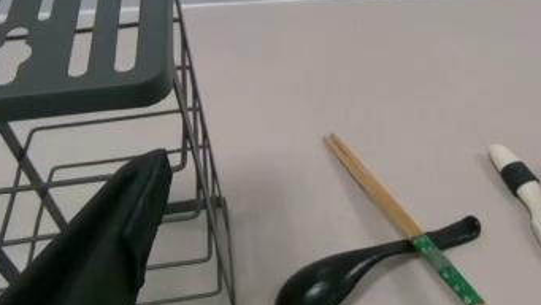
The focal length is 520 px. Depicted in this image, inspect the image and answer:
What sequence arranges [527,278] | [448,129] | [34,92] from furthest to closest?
[448,129], [527,278], [34,92]

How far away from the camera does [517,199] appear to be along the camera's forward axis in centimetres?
39.3

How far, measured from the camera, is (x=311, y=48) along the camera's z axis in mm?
626

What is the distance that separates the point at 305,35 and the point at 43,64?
480 mm

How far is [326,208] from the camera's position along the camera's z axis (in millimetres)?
405

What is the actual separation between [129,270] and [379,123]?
412 mm

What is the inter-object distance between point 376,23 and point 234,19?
0.186 metres

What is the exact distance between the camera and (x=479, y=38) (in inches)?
24.37

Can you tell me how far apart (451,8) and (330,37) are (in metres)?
0.185

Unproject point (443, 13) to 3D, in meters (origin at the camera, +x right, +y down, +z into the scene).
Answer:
(0.230, -0.184, 0.682)

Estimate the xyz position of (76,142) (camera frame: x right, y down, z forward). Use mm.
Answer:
(-176, -8, 505)

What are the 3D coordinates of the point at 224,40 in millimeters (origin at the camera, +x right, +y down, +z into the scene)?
(-54, -134, 655)

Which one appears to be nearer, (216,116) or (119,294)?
(119,294)

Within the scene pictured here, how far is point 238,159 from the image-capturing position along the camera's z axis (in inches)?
18.30

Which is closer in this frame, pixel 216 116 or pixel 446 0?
pixel 216 116

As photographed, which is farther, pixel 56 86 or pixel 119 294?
pixel 56 86

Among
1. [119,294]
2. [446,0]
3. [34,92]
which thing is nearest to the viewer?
[119,294]

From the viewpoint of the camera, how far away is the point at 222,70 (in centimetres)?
59.7

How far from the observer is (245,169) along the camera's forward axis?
1.489ft

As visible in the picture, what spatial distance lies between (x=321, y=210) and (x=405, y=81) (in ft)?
0.716

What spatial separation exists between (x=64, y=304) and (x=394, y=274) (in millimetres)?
292

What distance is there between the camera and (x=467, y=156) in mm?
442

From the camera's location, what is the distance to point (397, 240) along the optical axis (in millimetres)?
371
